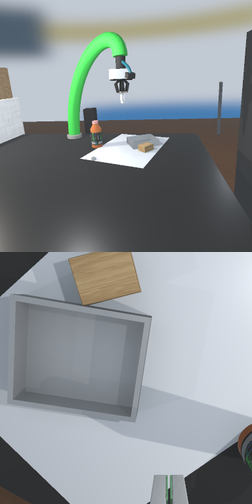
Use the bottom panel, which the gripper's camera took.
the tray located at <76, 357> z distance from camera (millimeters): 345
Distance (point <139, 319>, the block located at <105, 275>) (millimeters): 53
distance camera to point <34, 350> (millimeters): 349
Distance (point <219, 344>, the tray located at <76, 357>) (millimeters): 162
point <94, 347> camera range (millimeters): 339
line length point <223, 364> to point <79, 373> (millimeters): 165
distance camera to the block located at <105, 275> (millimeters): 293
